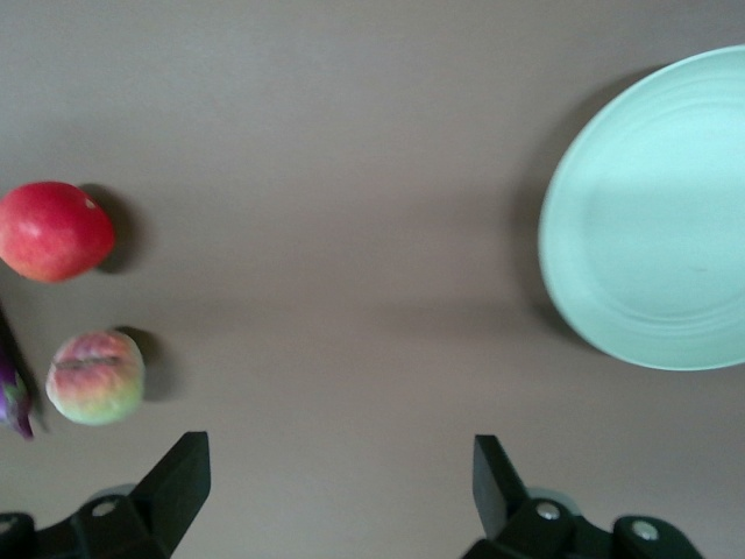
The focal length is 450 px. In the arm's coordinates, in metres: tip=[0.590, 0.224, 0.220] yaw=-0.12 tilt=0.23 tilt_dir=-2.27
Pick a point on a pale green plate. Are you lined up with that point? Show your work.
Pale green plate: at (643, 230)
Spot straight below the gripper: (393, 272)
Offset right in the image ≈ 0.189 m
Offset up in the image ≈ 0.040 m
Image right, in the arm's axes = (cos(yaw), sin(yaw)) = (cos(-0.12), sin(-0.12)) = (0.993, -0.120)
Image up, in the arm's axes = (-sin(yaw), cos(yaw)) = (0.120, 0.993)
Move = offset right * image right + offset up * image up = 0.189 * (0.993, -0.120) + 0.040 * (0.120, 0.993) = (0.192, 0.017) m
Goal = tip + move = (0.590, 0.224) + (0.192, 0.017) = (0.782, 0.241) m
Distance to move = sqrt(0.192^2 + 0.017^2) = 0.193 m
Lined up (within 0.02 m)? 0.193 >= 0.02, so no
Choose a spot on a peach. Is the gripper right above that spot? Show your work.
Peach: at (97, 373)
Spot straight below the gripper: (393, 272)
Offset right in the image ≈ -0.244 m
Offset up in the image ≈ -0.077 m
Image right, in the arm's axes = (cos(yaw), sin(yaw)) = (cos(-0.12), sin(-0.12)) = (0.993, -0.120)
Image up, in the arm's axes = (-sin(yaw), cos(yaw)) = (0.120, 0.993)
Move = offset right * image right + offset up * image up = -0.244 * (0.993, -0.120) + (-0.077) * (0.120, 0.993) = (-0.252, -0.047) m
Goal = tip + move = (0.590, 0.224) + (-0.252, -0.047) = (0.338, 0.177) m
Distance to move = sqrt((-0.252)^2 + (-0.047)^2) = 0.256 m
Lined up (within 0.02 m)? 0.256 >= 0.02, so no
